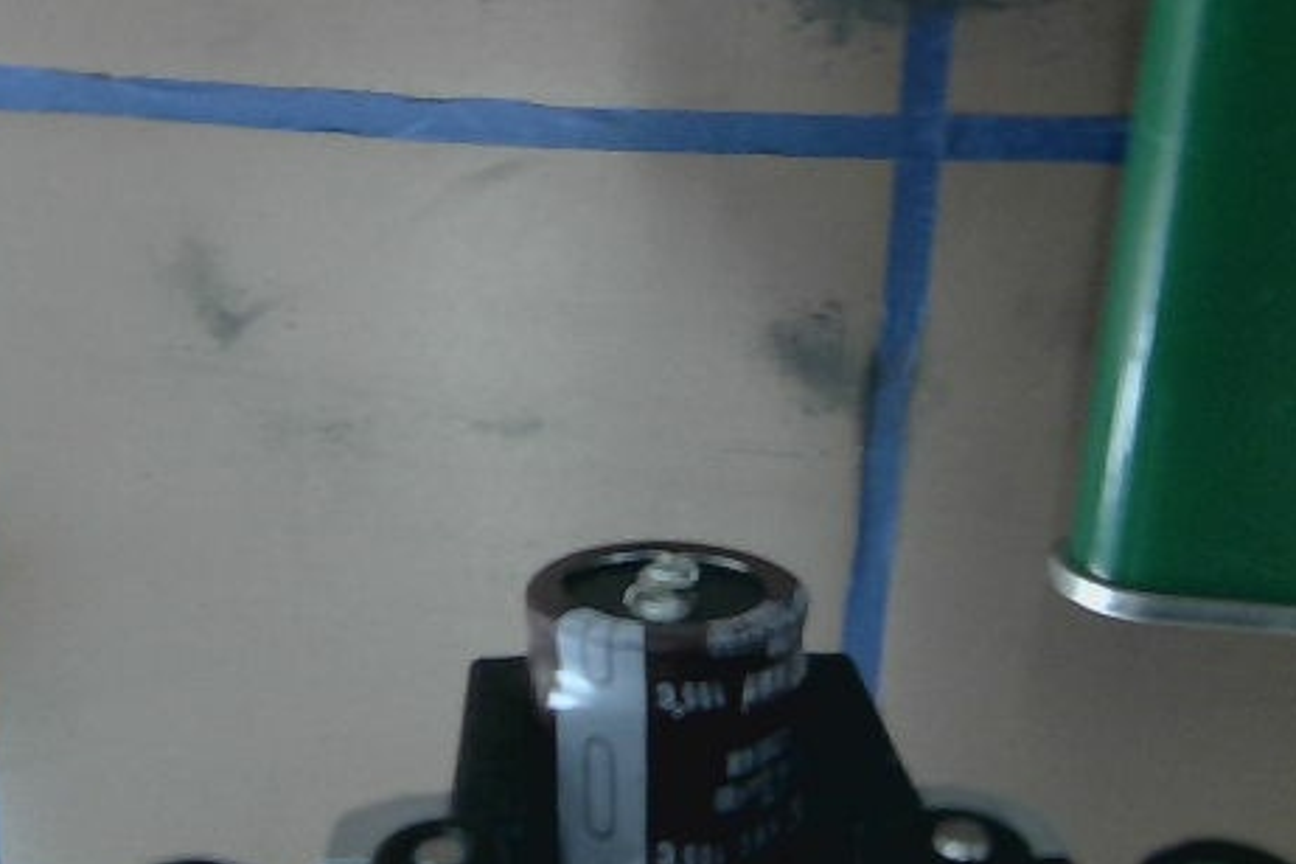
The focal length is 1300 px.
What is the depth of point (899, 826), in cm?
11.7
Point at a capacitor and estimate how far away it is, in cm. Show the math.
Pixel: (666, 643)
Edge pixels: (554, 740), (795, 740)
Apparent size = 795 − 554 = 241 px
Actual size ≈ 2.5 cm
Depth = focal length × actual size / apparent size = 1300 × 2.5 / 241 = 13.5 cm
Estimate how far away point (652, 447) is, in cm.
31.7
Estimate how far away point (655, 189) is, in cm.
30.2
